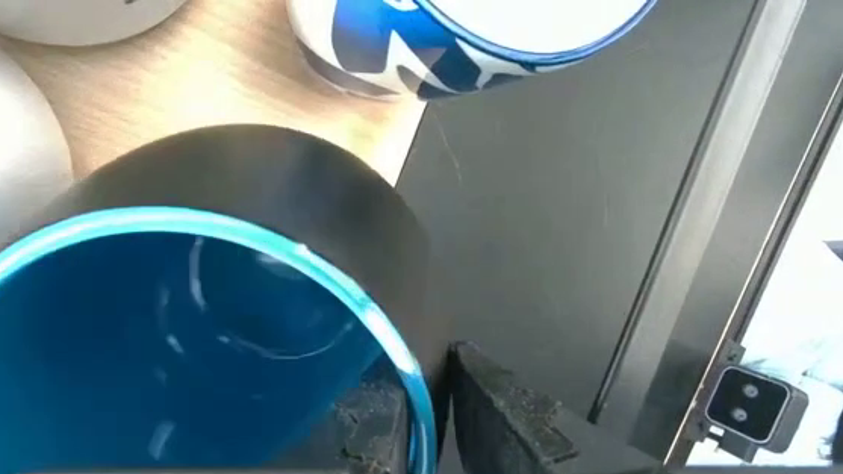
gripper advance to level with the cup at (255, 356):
5.3cm
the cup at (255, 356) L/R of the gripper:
left
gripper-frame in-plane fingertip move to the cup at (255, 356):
5.6cm to the left, 2.8cm down
